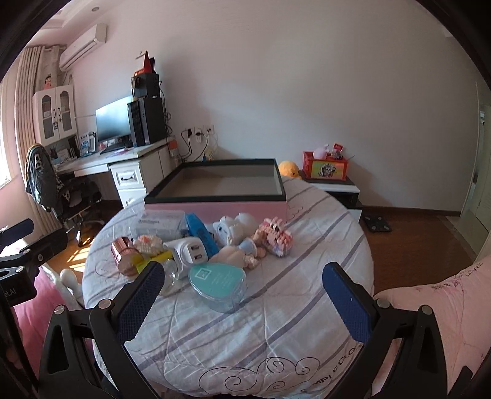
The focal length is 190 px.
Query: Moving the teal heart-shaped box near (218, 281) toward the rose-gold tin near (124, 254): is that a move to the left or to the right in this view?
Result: left
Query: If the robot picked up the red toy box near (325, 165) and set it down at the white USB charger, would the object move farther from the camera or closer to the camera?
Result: closer
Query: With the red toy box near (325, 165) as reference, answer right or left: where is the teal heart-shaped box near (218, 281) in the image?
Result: left
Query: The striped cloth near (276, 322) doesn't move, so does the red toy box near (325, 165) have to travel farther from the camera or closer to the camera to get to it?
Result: closer
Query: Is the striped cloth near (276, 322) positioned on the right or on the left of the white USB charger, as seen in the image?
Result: right
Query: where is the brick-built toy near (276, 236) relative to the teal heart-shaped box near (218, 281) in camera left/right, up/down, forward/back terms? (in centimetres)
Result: right by 7.4, up by 4.5, forward by 5.2
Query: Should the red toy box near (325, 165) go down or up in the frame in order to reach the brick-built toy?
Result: down
